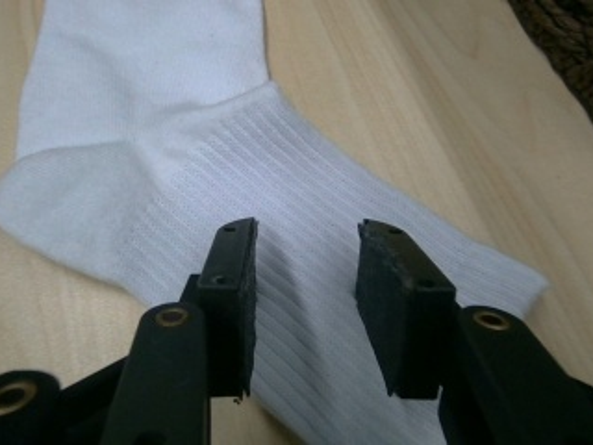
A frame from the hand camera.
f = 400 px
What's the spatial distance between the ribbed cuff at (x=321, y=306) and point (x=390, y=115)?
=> 71 mm
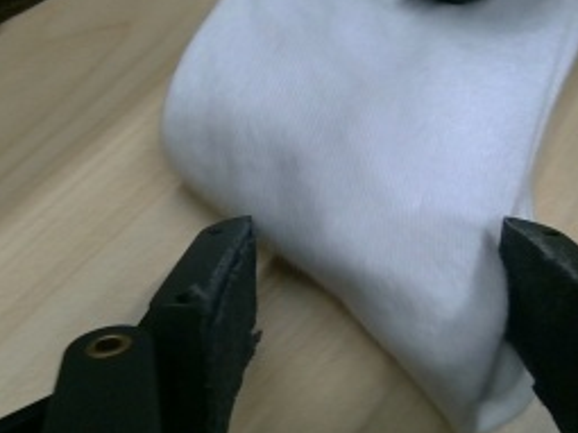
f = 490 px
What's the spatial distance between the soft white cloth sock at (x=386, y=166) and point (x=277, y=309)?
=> 41 mm
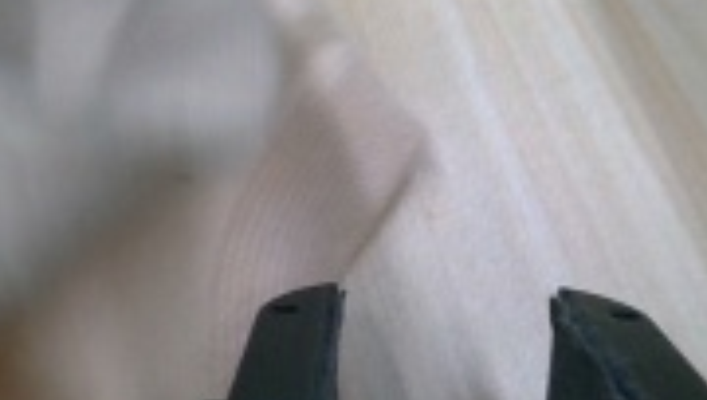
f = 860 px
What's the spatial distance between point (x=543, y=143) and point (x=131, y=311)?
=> 69 mm
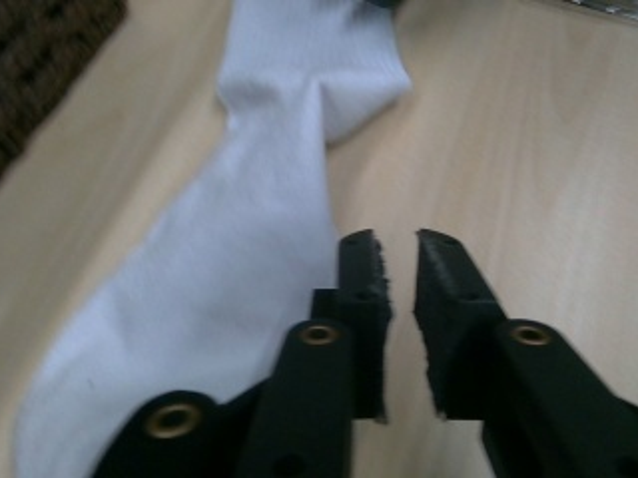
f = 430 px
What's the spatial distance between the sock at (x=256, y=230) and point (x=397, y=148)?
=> 63 mm
